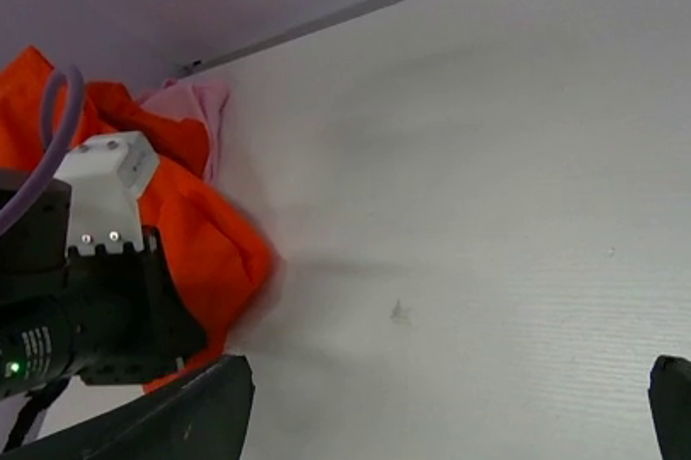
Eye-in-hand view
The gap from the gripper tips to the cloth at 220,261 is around 39.8 cm.
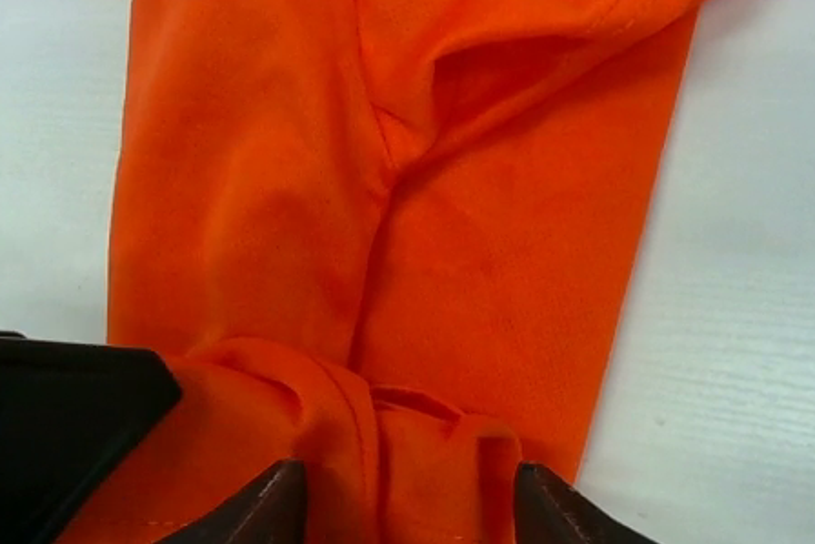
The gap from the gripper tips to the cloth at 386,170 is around 8.8 cm.
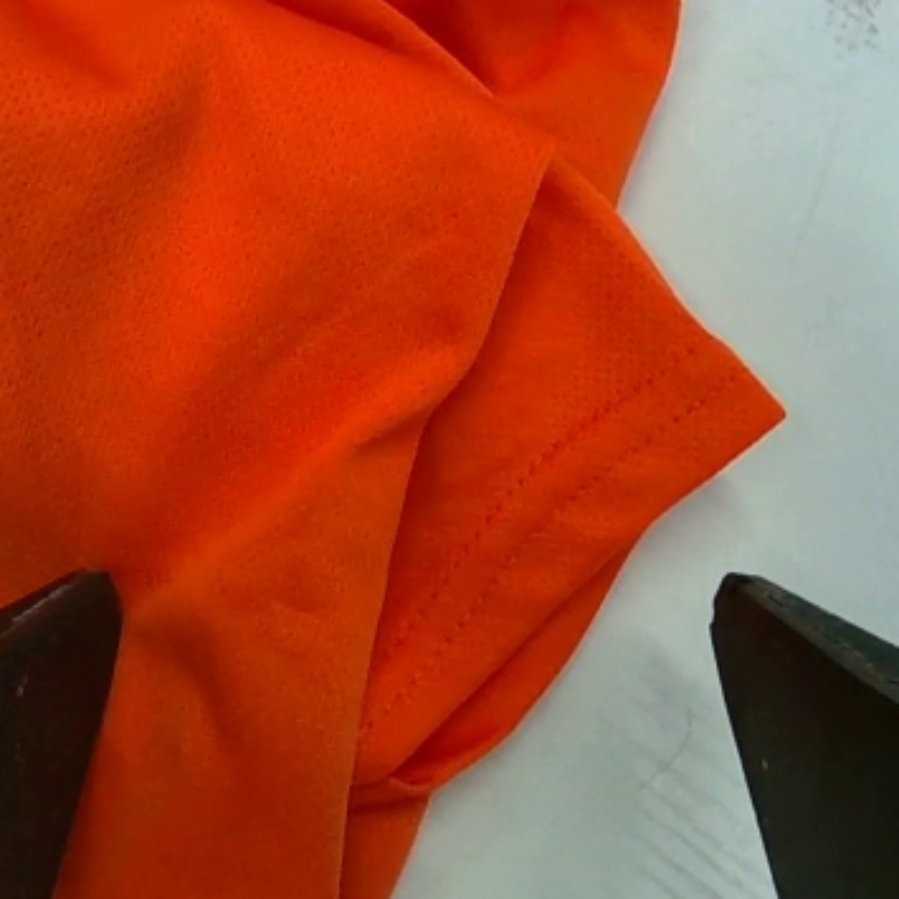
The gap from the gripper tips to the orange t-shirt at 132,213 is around 6.8 cm.
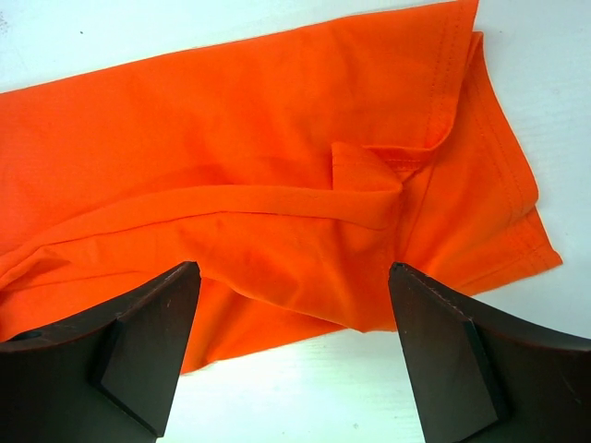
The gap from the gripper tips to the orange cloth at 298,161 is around 10.1 cm.
